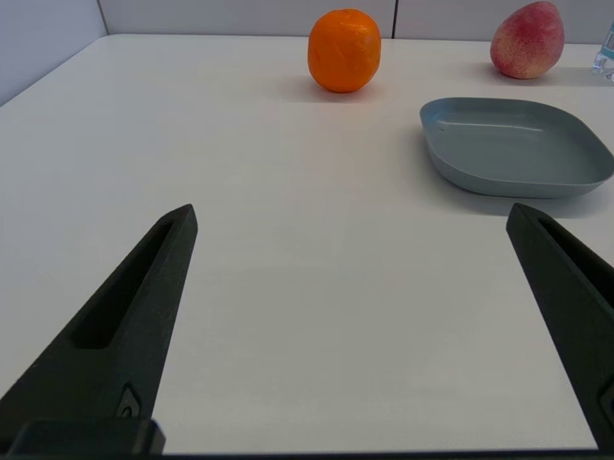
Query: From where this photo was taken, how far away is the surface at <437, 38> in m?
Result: 0.579
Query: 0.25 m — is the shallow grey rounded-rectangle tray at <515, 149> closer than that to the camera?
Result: No
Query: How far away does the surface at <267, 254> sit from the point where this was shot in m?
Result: 0.250
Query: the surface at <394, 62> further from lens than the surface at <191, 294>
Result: Yes
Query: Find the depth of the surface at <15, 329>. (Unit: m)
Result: 0.212
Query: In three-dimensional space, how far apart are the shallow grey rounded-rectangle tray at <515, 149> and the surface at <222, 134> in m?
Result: 0.249
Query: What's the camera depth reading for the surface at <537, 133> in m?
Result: 0.351
